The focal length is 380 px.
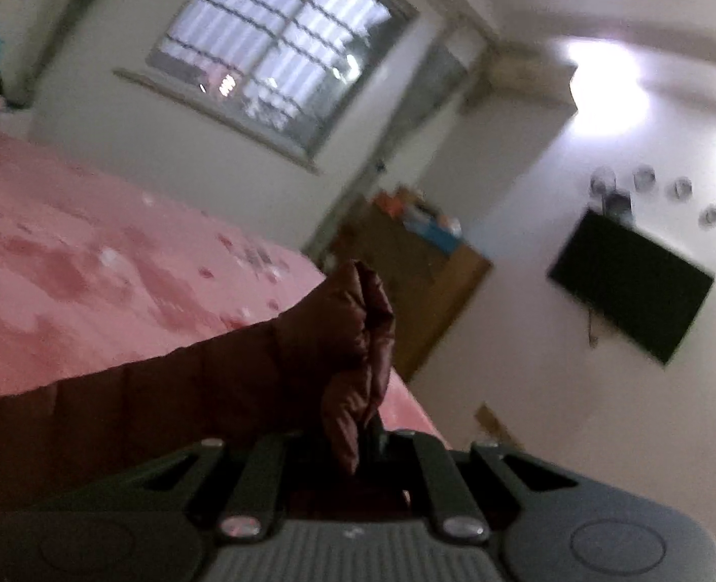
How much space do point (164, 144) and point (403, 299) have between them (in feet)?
5.409

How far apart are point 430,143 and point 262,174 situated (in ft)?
3.793

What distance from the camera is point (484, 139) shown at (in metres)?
2.193

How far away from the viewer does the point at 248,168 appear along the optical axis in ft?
7.177

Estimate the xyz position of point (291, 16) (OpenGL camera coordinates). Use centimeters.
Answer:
(-42.2, 181.4, -197.1)

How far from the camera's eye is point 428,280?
1765 millimetres

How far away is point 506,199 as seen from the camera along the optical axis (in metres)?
1.901

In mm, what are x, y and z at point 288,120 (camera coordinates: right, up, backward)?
(-455, 1148, -2323)

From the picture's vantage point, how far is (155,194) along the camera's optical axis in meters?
1.169

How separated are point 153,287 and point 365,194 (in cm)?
192.1

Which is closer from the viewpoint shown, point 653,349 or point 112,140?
point 653,349

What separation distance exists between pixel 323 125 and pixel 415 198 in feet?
2.684

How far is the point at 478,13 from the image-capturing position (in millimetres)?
1918

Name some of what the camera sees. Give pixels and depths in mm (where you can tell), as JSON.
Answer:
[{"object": "wooden cabinet", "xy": [422, 281], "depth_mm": 1793}, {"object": "barred window", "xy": [275, 58]}, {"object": "pink fleece blanket", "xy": [77, 256], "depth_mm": 580}, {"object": "wall-mounted flat television", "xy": [630, 286], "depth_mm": 1190}]

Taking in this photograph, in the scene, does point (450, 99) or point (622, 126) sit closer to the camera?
point (622, 126)

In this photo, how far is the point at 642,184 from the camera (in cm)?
130.3

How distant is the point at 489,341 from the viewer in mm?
1683
